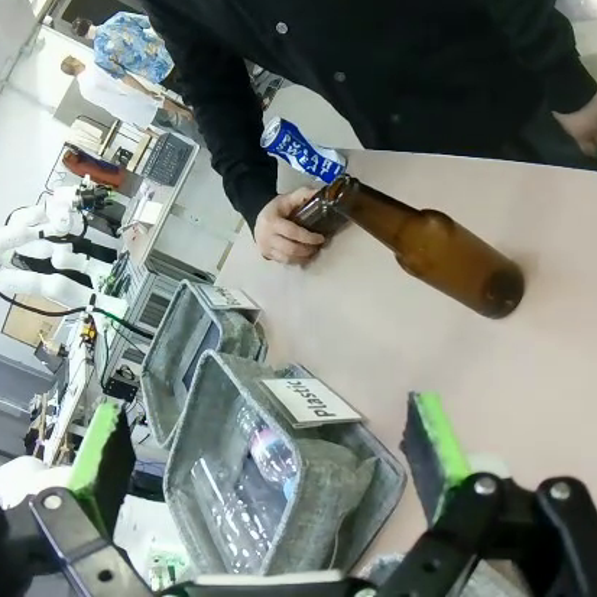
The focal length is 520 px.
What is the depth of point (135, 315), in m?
2.251
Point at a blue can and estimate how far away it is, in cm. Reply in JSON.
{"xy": [281, 140], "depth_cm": 75.1}
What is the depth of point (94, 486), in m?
0.109
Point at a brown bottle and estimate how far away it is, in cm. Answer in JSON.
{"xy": [432, 246], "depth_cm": 37.6}
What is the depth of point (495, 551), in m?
0.091
